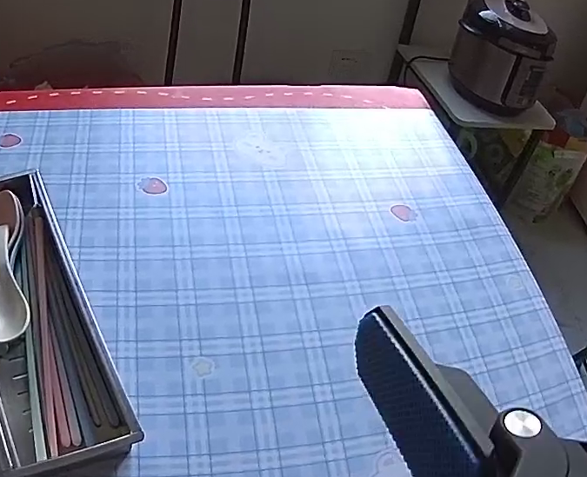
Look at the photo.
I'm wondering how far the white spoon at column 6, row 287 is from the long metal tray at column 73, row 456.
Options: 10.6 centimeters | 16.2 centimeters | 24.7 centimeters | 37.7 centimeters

16.2 centimeters

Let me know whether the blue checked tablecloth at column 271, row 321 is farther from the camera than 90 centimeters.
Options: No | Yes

No

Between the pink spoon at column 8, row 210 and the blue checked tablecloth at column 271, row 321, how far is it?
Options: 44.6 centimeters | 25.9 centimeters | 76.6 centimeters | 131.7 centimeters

25.9 centimeters

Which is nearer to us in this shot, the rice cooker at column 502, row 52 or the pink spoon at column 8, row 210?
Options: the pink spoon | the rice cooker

the pink spoon

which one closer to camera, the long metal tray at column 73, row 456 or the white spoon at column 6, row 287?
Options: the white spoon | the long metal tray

the long metal tray

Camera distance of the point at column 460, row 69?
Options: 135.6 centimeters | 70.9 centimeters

135.6 centimeters

